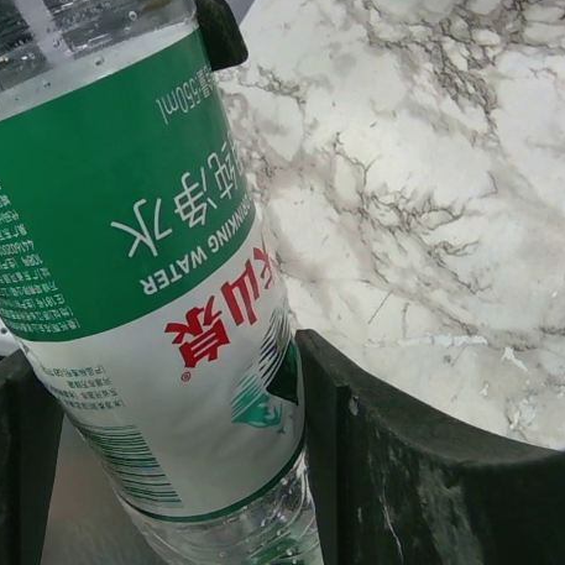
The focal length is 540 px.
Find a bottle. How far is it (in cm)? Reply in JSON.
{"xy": [25, 77], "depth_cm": 7.3}
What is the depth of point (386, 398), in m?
0.093
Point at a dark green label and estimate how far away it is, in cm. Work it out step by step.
Pixel: (94, 213)
Endpoints: (50, 102), (141, 314)
Span in the image = √((141 − 50)² + (314 − 102)²) = 231 px
Real span ≈ 3.6 cm
Depth = focal length × real span / span in the image = 540 × 3.6 / 231 = 8.4 cm
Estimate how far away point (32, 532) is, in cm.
10.9
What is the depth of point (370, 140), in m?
0.448
